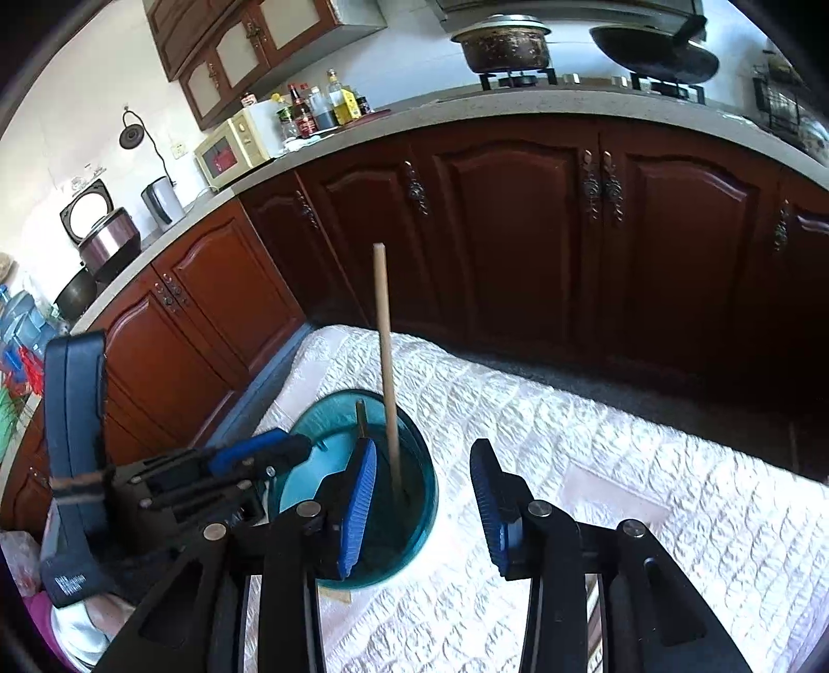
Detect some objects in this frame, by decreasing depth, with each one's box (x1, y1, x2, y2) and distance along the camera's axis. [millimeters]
microwave oven: [195, 100, 285, 189], 908 mm
teal plastic bucket: [268, 389, 438, 590], 176 mm

